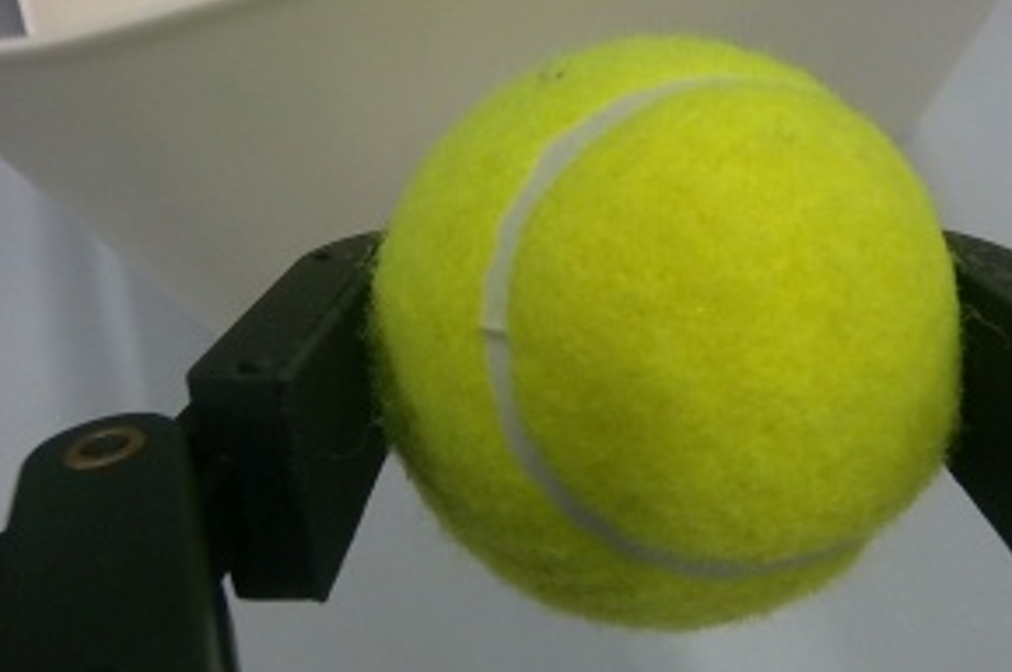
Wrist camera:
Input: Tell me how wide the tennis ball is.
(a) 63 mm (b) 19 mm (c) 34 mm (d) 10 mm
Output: a
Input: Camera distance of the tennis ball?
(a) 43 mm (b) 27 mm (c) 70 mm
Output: c
